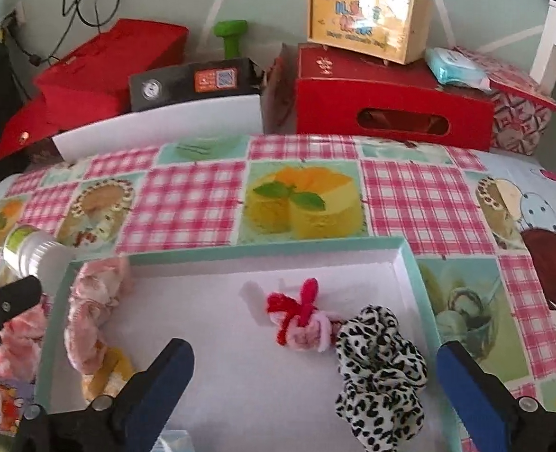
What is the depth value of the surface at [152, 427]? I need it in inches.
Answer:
2.6 inches from the camera.
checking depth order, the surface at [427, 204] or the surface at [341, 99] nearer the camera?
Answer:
The surface at [427, 204] is closer.
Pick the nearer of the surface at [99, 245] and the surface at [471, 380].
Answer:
The surface at [471, 380] is closer to the camera.
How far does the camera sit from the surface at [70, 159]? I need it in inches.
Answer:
It's about 17.4 inches away.
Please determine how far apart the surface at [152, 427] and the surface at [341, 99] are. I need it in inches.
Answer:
16.8 inches
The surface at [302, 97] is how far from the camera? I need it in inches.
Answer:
15.5 inches.
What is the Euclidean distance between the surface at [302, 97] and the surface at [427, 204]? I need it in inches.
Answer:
Roughly 9.4 inches in a straight line.
